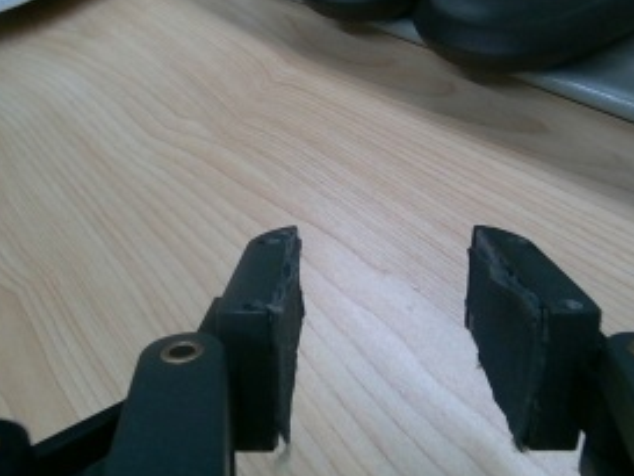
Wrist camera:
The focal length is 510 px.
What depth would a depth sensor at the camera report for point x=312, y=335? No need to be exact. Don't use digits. one hundred eighty-three millimetres
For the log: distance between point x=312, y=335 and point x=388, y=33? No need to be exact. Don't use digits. one hundred eighty-three millimetres
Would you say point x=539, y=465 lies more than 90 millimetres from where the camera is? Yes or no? yes
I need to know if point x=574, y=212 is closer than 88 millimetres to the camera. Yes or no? no
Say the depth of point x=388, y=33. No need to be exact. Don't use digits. two hundred eighty millimetres
